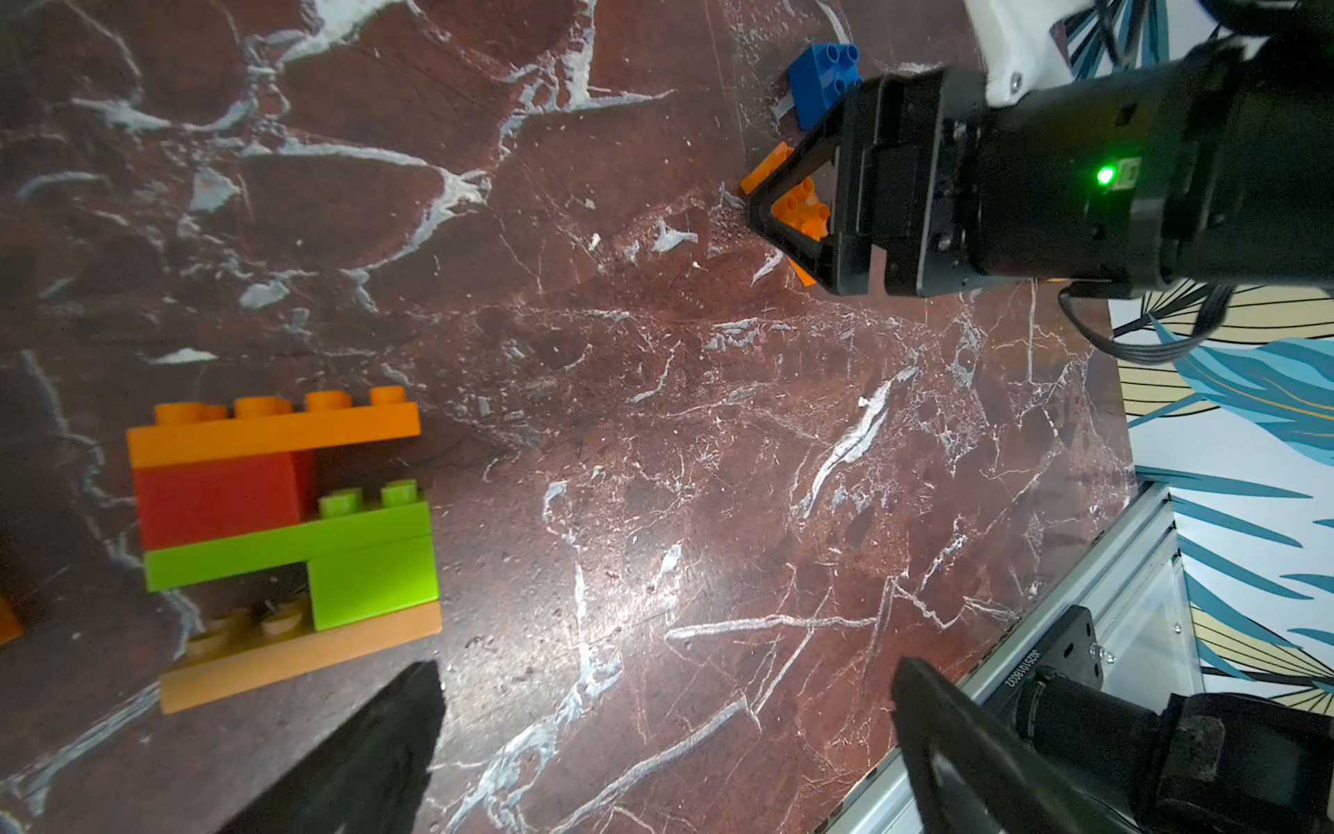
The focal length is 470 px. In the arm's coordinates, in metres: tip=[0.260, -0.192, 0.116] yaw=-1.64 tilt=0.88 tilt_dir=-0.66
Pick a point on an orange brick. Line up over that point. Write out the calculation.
Orange brick: at (192, 436)
Spot straight below the gripper: (515, 610)
Error right in the picture ≈ -0.095 m
Error up in the picture ≈ 0.052 m
Picture right, in the arm's axes = (cos(yaw), sin(yaw)) = (cos(-1.64), sin(-1.64)) = (-0.069, -0.998)
Picture up, in the arm's axes = (-sin(yaw), cos(yaw)) = (0.998, -0.069)
Move = error right * picture right + error up * picture up = -0.095 * (-0.069, -0.998) + 0.052 * (0.998, -0.069) = (0.058, 0.091) m
New position = tip + move = (0.260, -0.192) + (0.058, 0.091) = (0.318, -0.101) m
Length of the move = sqrt(0.058^2 + 0.091^2) = 0.108 m
Lined up to begin with (within 0.02 m)? 0.108 >= 0.02, so no
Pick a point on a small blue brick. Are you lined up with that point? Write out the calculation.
Small blue brick: at (822, 74)
Spot straight below the gripper: (515, 610)
Error right in the picture ≈ 0.128 m
Error up in the picture ≈ 0.250 m
Picture right, in the arm's axes = (cos(yaw), sin(yaw)) = (cos(-1.64), sin(-1.64)) = (-0.069, -0.998)
Picture up, in the arm's axes = (-sin(yaw), cos(yaw)) = (0.998, -0.069)
Move = error right * picture right + error up * picture up = 0.128 * (-0.069, -0.998) + 0.250 * (0.998, -0.069) = (0.241, -0.145) m
New position = tip + move = (0.260, -0.192) + (0.241, -0.145) = (0.501, -0.337) m
Length of the move = sqrt(0.241^2 + (-0.145)^2) = 0.281 m
Lined up (within 0.02 m)? 0.281 >= 0.02, so no
